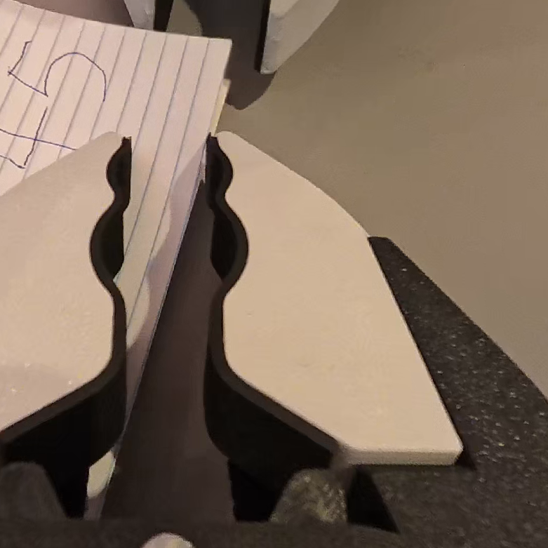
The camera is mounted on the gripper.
Query: Which of the spot at pixel [329, 436] and the spot at pixel [58, 145] is at the front, depth-wise? Use a full sentence.
Result: Of the spot at pixel [58, 145] and the spot at pixel [329, 436], the one nearer the lens is the spot at pixel [329, 436].
Query: what is distance of the spot at pixel [154, 103] to the camera
Use centimeters. Use a full sentence.
Result: The camera sees the spot at pixel [154, 103] at a depth of 15.3cm.
Query: Depth estimate for the spot at pixel [515, 342], please. Use centimeters. Use a full sentence.
Result: From where the picture was taken, the spot at pixel [515, 342] is about 18.3cm away.
Query: I need to know: is the spot at pixel [90, 27] over 23cm from the camera? Reply YES or NO.
Result: NO
